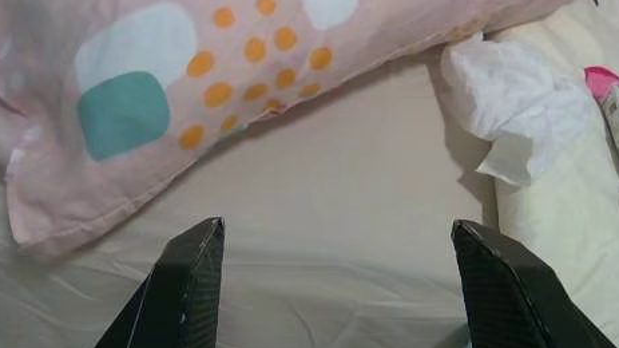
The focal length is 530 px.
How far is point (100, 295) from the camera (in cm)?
37.3
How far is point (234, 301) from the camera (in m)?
0.370
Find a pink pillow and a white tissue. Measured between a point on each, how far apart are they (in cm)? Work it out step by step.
Pink pillow: at (154, 0), depth ≈ 29.1 cm
White tissue: at (504, 97), depth ≈ 41.7 cm
Difference across the image ≈ 24.4 cm
Depth difference = 41.7 - 29.1 = 12.6 cm
Straight-line distance = sqrt(difference across the image^2 + depth difference^2) = sqrt(24.4^2 + 12.6^2) = 27.5 cm
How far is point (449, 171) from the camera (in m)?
0.425
